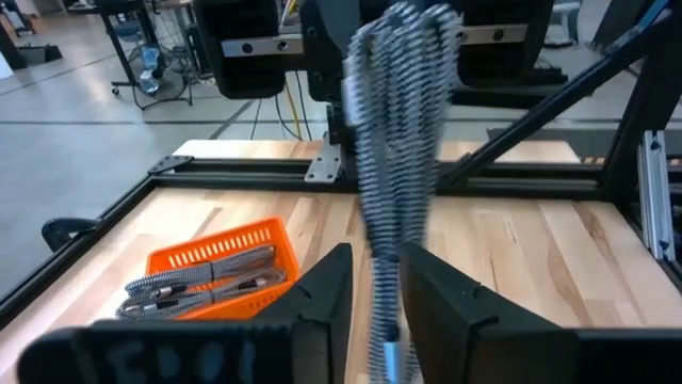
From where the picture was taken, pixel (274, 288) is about 33 cm away.
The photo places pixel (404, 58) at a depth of 11 cm.
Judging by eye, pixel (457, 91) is 73 cm from the camera.
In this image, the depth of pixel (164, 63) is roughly 336 cm.
